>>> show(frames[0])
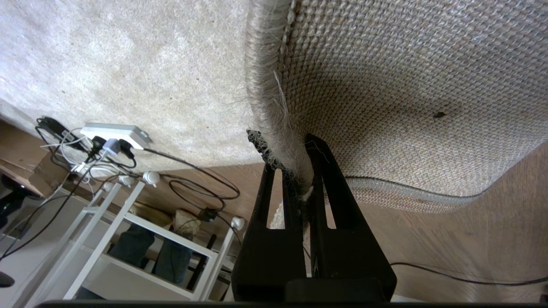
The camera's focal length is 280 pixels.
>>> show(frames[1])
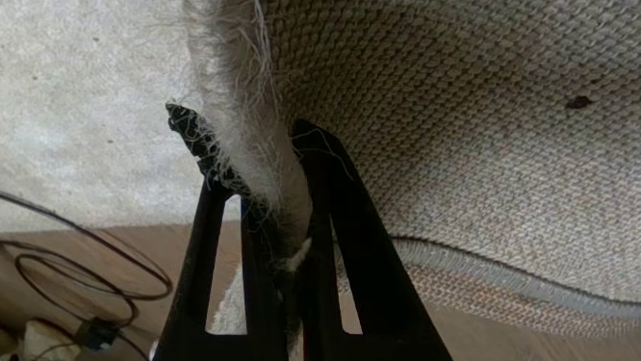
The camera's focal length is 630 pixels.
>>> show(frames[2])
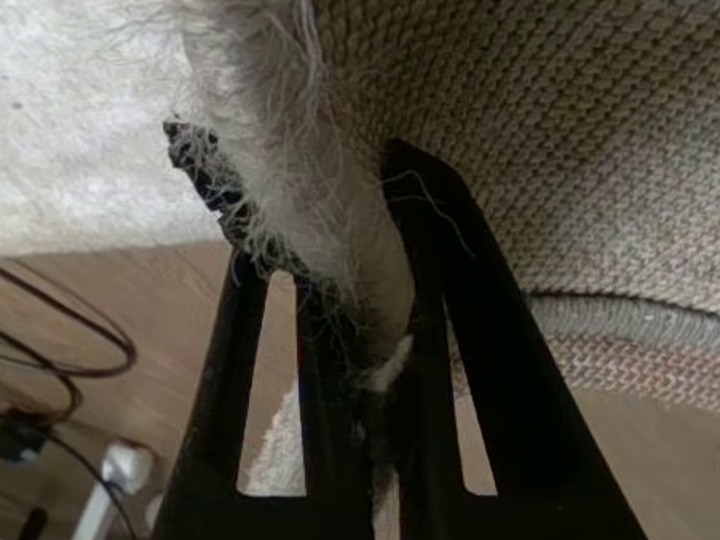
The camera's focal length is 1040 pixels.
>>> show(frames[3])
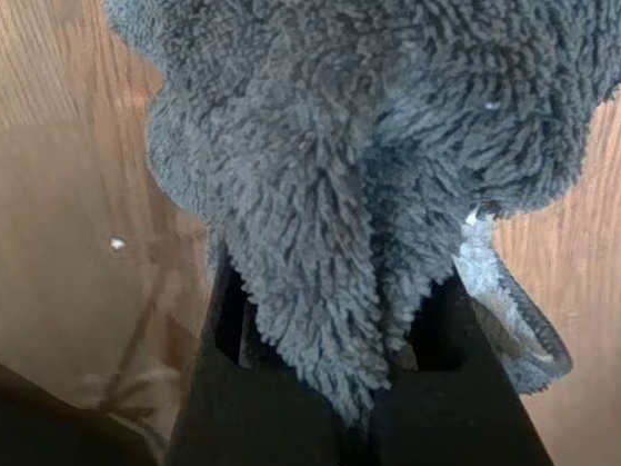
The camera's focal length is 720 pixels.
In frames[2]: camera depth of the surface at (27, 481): 1361 mm
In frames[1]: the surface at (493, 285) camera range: 227 mm
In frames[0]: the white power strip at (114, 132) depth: 656 mm
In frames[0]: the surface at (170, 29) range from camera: 348 mm
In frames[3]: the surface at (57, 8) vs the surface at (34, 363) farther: The surface at (34, 363)
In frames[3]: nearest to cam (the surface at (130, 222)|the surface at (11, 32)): The surface at (11, 32)
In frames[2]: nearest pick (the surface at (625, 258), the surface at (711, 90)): The surface at (711, 90)
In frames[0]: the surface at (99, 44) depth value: 420 mm
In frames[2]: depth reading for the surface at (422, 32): 138 mm
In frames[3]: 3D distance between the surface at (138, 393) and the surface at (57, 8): 301 mm
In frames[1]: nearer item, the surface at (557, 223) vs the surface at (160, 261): The surface at (557, 223)
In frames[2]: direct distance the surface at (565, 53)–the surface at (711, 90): 23 mm
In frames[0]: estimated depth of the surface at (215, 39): 340 mm
